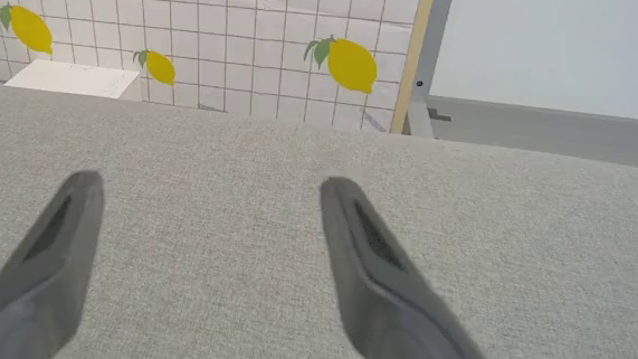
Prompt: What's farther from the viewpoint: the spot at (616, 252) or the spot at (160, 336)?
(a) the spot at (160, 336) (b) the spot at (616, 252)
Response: (b) the spot at (616, 252)

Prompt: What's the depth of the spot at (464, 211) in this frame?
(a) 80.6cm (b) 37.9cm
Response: (b) 37.9cm

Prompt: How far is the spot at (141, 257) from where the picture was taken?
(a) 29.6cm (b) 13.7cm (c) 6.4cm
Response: (a) 29.6cm

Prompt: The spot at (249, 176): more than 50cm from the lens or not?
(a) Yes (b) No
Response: (b) No

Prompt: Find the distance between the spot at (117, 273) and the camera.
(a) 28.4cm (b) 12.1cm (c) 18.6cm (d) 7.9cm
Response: (a) 28.4cm

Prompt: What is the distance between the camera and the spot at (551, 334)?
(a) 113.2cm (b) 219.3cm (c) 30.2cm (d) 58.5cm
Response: (c) 30.2cm

